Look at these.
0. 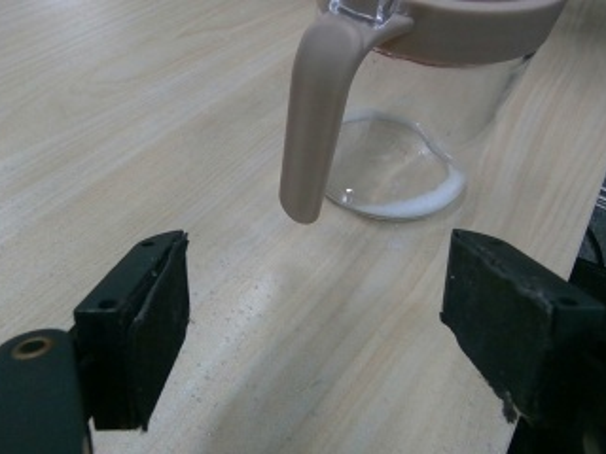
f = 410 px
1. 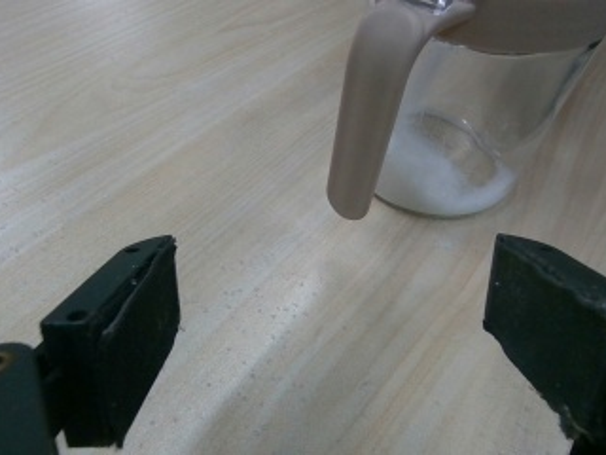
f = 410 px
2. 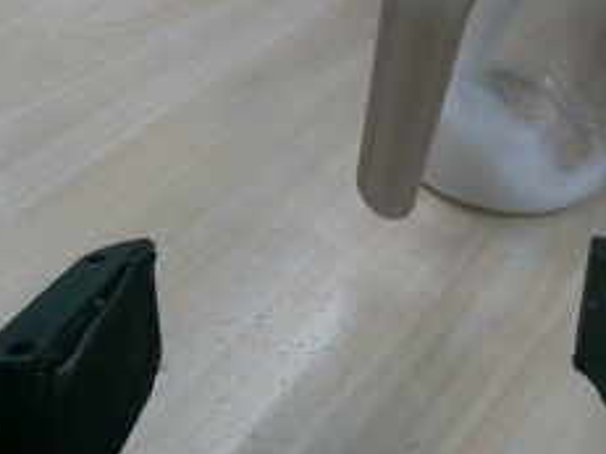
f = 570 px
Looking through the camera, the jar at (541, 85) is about 0.147 m away.
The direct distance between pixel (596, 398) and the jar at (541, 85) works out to 0.082 m.
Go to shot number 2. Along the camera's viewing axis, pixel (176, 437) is 0.138 m out.
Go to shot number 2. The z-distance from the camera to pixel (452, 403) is 0.141 m.
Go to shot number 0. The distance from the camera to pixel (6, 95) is 0.219 m.
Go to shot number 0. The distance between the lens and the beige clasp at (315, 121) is 0.121 m.
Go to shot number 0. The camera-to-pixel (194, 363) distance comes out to 0.141 m.
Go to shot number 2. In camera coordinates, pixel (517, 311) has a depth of 0.157 m.
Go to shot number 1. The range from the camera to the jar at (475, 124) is 0.149 m.
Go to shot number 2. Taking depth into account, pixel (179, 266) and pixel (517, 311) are 0.097 m apart.
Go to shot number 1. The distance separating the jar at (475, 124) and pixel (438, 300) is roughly 0.066 m.
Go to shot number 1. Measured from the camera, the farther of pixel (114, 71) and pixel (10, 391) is pixel (114, 71).
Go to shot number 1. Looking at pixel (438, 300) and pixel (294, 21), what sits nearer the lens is pixel (438, 300).
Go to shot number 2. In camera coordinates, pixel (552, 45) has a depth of 0.137 m.
